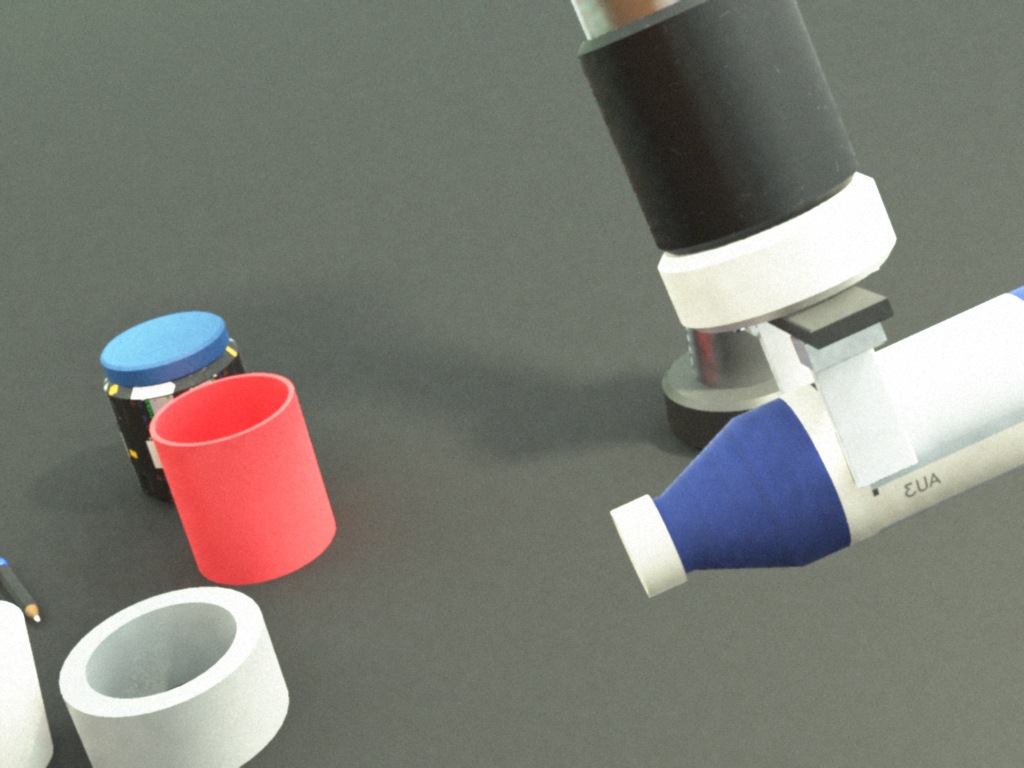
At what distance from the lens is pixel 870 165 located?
1250 mm

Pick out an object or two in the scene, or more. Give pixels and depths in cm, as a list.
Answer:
- pencil (18, 591): 89.0 cm

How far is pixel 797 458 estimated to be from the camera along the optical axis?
1.489 ft

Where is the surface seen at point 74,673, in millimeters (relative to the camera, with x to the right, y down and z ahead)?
(-212, 141, 726)

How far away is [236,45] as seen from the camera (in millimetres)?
2234

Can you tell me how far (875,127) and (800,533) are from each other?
94.7cm

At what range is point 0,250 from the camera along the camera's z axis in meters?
1.547

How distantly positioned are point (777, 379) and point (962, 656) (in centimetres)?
24.5

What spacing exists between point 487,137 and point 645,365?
0.607 m

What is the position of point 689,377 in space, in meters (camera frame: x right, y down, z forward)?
(0.107, -0.004, 0.899)

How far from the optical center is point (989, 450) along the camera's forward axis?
456 mm

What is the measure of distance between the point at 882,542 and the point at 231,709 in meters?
0.336

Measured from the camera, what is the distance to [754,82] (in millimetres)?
422

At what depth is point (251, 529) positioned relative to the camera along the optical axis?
33.21 inches

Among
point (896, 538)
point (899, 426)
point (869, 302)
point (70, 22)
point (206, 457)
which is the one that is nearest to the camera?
point (869, 302)

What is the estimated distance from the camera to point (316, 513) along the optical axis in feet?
2.850

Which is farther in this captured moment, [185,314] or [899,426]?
[185,314]

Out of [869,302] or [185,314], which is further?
[185,314]
